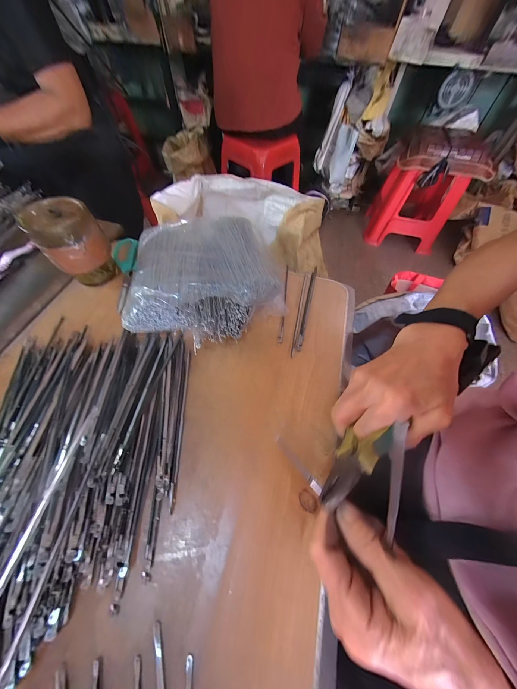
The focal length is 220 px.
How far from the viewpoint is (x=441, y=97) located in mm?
1281

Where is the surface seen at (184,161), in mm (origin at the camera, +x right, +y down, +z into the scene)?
(-406, -1007, 1231)

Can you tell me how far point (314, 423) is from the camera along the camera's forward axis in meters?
0.276

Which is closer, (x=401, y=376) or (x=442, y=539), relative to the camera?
(x=401, y=376)

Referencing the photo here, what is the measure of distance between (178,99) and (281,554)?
2.269 m

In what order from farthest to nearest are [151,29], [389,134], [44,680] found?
[389,134]
[151,29]
[44,680]

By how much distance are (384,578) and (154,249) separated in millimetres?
431

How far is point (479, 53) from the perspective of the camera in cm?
100.5

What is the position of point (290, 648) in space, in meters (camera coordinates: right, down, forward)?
(0.027, 0.256, 0.188)

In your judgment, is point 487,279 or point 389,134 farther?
point 389,134

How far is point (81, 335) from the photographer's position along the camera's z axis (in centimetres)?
32.3

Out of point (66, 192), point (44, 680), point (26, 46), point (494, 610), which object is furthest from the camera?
point (66, 192)

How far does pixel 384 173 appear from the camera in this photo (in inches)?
62.72

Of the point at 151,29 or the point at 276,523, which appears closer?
the point at 276,523

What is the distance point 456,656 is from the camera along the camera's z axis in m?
0.124

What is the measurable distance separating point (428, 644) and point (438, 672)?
12mm

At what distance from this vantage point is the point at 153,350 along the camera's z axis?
31.8cm

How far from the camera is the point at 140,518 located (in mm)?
223

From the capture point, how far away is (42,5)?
1.487 feet

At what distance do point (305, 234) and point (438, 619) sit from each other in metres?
0.460

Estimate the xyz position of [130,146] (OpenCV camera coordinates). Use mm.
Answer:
(-916, -1419, 1601)

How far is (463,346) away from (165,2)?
1.824 m

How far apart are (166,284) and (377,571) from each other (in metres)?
0.345
